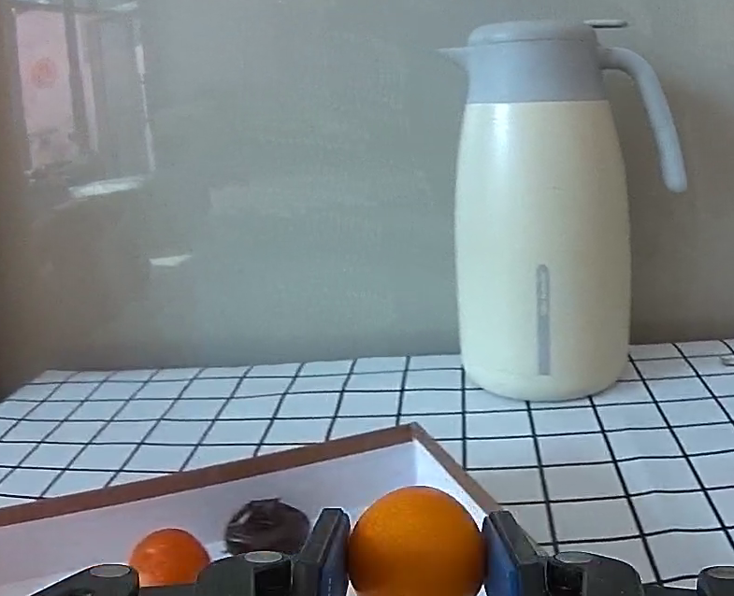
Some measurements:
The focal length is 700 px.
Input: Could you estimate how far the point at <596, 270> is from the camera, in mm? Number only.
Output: 477
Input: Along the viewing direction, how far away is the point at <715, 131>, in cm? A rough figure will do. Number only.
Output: 56
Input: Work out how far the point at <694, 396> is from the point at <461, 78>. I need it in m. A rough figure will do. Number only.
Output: 0.33
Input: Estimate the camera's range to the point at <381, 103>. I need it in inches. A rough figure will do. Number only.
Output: 23
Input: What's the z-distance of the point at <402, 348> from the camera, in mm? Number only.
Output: 645
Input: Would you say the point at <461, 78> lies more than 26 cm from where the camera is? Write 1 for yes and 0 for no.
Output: 1
